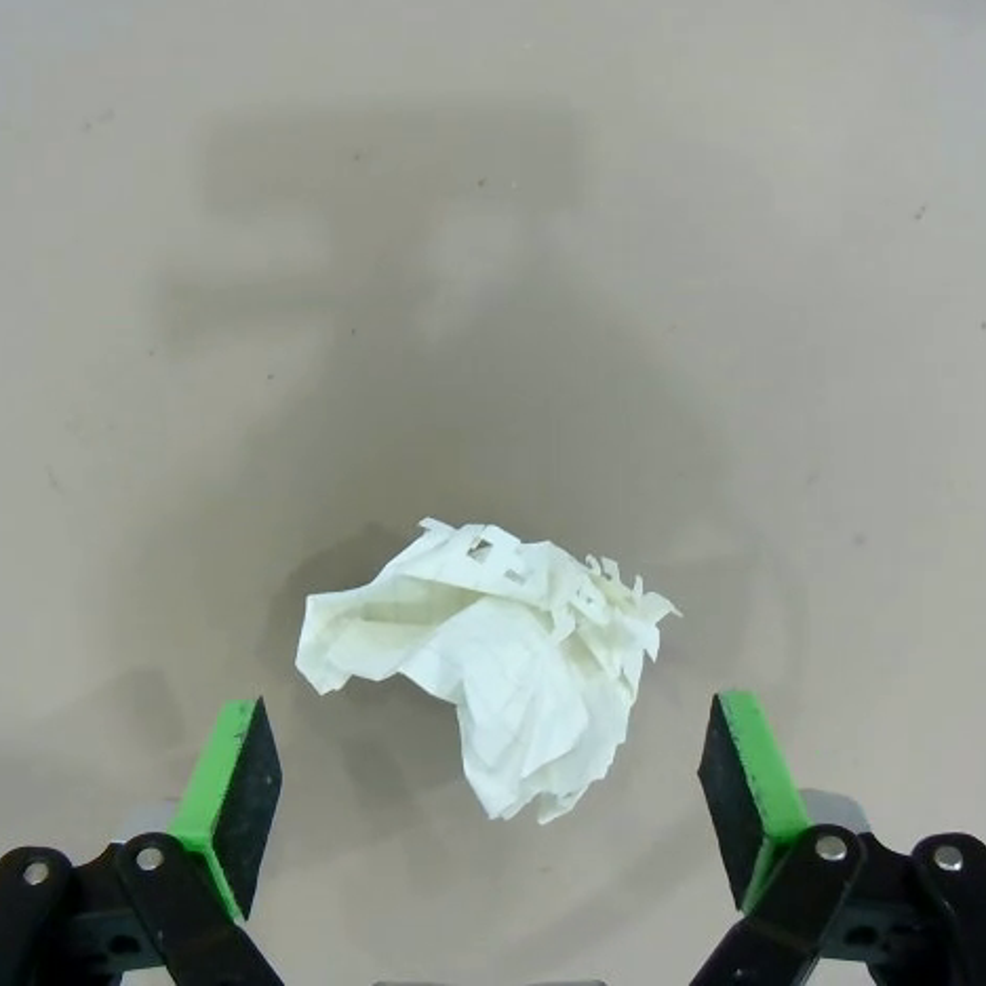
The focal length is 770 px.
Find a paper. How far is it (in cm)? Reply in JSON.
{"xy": [529, 637], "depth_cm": 14.0}
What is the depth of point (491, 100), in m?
0.14
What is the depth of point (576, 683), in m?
0.14
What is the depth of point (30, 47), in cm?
12.4
